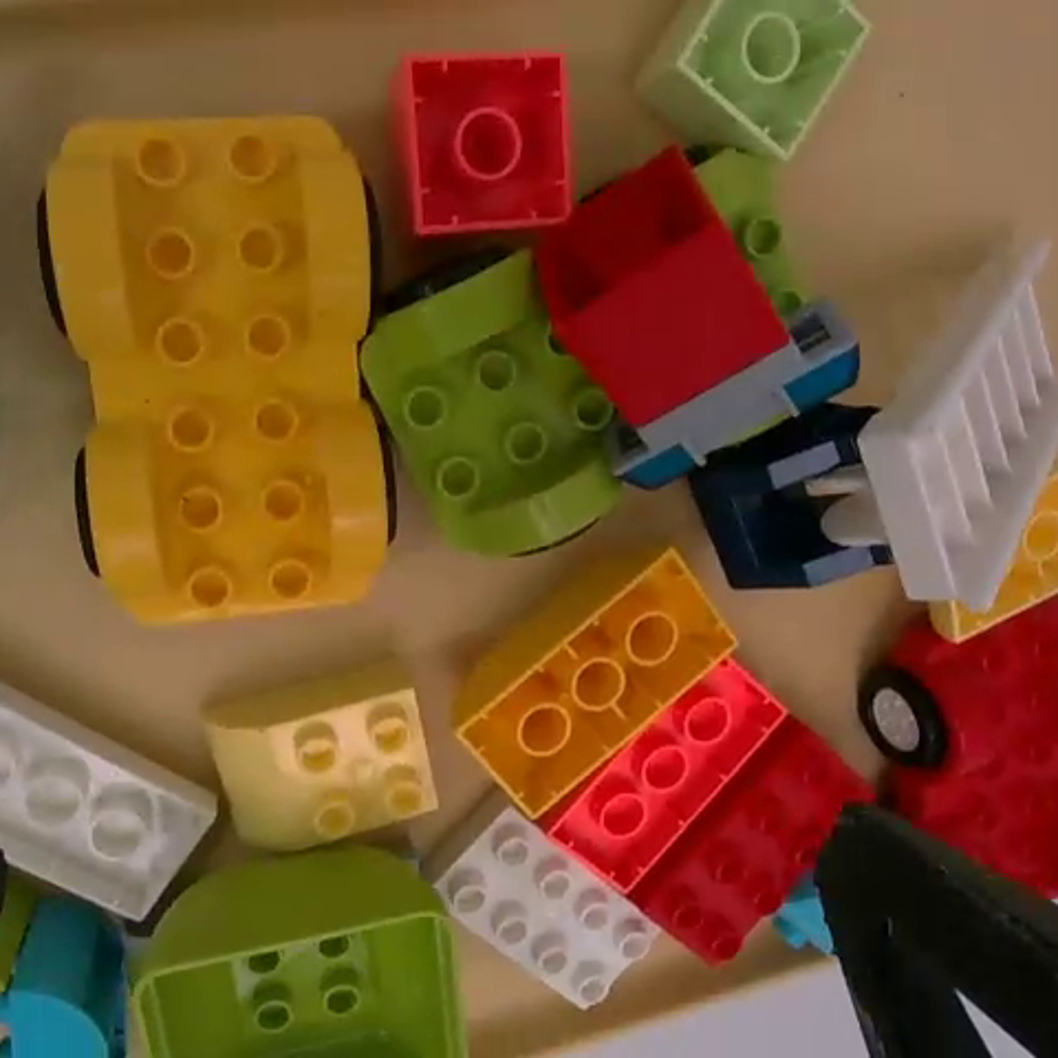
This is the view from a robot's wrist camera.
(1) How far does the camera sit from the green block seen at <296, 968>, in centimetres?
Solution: Somewhere near 20.4 cm.
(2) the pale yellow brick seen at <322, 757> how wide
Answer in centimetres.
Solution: roughly 4.7 cm
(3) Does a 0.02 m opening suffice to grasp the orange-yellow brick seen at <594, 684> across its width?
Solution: No.
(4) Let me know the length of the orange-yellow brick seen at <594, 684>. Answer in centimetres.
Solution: I make the orange-yellow brick seen at <594, 684> about 6.6 cm.
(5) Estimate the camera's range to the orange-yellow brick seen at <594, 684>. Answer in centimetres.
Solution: Looks like 20.4 cm.
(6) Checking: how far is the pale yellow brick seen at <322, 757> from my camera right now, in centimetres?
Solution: The pale yellow brick seen at <322, 757> sits about 19.4 cm away.
